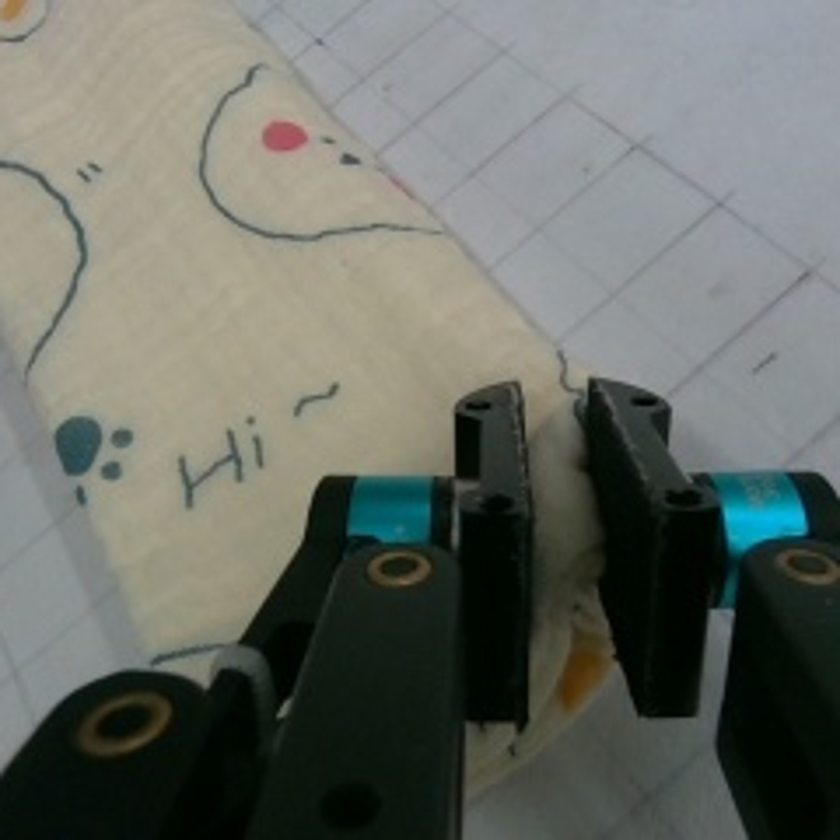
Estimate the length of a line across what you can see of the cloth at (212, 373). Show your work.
Physical span ≈ 7.3 cm
Opposite edges: (56, 449), (463, 254)
Apparent span = √((463 - 56)² + (449 - 254)²) = 451 px
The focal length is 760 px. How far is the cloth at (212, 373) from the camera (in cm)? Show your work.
Distance from the camera = focal length · physical span / apparent span = 760 · 7.3 / 451 = 12.3 cm
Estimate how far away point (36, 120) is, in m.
0.170
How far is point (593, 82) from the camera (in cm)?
14.5
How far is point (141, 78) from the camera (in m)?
0.162
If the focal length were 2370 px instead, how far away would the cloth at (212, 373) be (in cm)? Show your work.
Distance from the camera = focal length · physical span / apparent span = 2370 · 7.3 / 451 = 38.4 cm
